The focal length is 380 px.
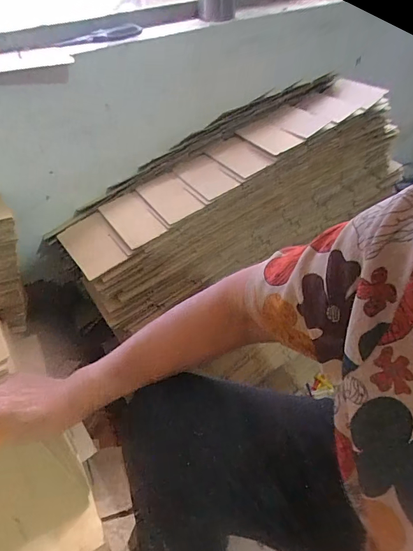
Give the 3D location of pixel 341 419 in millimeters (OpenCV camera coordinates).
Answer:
(115, 123, 327)

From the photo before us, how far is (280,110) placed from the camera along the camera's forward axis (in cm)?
84.2

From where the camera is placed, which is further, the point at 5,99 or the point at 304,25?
the point at 304,25

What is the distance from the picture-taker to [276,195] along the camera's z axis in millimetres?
770

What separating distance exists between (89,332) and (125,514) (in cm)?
34.8

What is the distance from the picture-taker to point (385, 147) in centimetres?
86.9

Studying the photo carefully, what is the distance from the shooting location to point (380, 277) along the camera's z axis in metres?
0.254

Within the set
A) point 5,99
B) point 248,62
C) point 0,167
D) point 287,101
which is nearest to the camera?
point 5,99

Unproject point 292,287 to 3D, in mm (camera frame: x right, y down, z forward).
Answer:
(71, 10, 318)

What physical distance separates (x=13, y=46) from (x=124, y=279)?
0.494 meters

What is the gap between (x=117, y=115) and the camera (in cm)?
79.3

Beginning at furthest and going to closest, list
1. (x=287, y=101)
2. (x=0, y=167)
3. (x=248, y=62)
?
(x=248, y=62) → (x=287, y=101) → (x=0, y=167)

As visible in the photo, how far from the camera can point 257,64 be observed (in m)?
0.982

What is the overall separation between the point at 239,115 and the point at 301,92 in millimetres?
179

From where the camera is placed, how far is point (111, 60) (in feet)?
2.487

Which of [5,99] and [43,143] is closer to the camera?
[5,99]

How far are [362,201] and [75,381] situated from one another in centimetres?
74.2

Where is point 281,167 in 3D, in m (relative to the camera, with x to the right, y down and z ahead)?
(0.145, -0.210, 0.747)

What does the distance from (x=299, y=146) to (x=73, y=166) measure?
17.92 inches

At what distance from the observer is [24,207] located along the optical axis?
77.6 cm

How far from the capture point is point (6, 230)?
0.620 meters

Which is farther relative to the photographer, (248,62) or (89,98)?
(248,62)

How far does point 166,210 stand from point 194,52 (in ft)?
1.416
